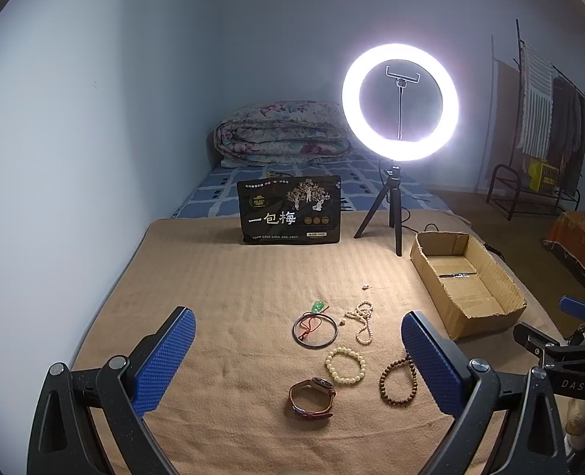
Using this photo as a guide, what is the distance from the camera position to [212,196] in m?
0.923

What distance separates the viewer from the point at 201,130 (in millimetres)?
1067

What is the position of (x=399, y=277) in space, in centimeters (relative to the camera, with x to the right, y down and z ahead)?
(22.3, 8.3, 48.3)

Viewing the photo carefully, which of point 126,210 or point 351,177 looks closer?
point 126,210

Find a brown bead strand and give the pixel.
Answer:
(398, 382)

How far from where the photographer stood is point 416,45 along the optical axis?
1.278 m

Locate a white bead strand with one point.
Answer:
[364, 318]

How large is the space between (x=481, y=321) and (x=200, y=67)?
4.535ft

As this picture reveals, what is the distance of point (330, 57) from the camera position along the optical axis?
1341mm

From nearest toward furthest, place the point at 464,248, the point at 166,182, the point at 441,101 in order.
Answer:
the point at 441,101 → the point at 464,248 → the point at 166,182

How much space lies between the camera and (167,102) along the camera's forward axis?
2.289 feet

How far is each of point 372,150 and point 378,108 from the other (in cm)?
9.4

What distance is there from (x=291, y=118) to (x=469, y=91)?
1.640 meters

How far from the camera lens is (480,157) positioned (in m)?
1.715

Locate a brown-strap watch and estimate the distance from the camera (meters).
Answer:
(312,397), 0.280 meters

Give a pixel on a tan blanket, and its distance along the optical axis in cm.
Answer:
(222, 300), 44.0 cm

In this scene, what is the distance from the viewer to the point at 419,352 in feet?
0.277

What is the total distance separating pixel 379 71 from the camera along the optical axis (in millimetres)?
408

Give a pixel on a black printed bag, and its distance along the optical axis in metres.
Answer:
(290, 215), 0.584 metres

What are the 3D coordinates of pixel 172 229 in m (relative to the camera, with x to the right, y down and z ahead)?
(-0.341, -0.024, 0.653)

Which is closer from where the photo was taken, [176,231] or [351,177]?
[176,231]

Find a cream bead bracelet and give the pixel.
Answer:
(345, 365)

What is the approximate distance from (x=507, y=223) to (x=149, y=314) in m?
2.162
